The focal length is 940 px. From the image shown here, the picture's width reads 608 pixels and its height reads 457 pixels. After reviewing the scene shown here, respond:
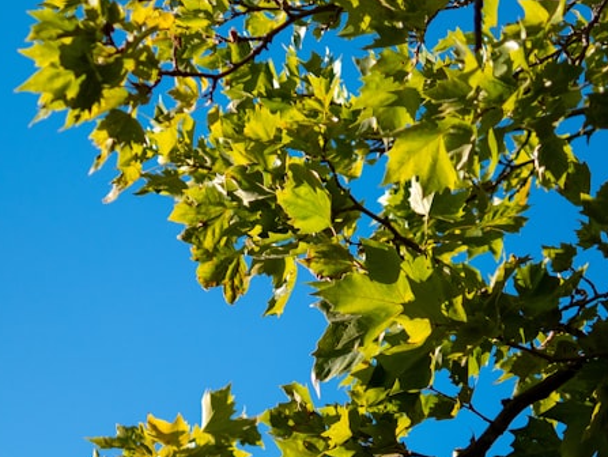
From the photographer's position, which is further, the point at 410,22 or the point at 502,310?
the point at 410,22

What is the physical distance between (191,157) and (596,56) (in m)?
1.39

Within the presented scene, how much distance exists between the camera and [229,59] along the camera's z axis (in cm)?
340

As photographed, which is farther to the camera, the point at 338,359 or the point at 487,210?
the point at 487,210

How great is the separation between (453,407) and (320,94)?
1.13 meters

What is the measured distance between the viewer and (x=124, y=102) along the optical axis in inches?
103

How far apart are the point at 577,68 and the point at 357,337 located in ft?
2.91

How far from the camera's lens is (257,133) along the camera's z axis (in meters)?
2.85

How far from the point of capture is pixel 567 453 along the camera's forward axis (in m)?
2.19

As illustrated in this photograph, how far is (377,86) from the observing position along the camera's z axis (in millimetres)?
2416

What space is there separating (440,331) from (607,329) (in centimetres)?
50

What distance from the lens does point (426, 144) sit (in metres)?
2.18

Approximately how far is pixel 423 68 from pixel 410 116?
60 centimetres

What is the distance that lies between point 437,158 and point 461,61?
1246 millimetres

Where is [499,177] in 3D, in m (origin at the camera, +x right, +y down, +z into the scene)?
(0.61, -0.15, 2.98)

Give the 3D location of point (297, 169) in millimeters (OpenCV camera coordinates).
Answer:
(-19, -162, 2657)

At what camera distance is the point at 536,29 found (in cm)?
226

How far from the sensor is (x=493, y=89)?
219 centimetres

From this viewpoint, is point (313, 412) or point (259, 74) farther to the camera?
point (259, 74)

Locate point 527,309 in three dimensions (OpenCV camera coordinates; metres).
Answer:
(0.56, 0.20, 2.36)

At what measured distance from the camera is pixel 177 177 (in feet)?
10.6
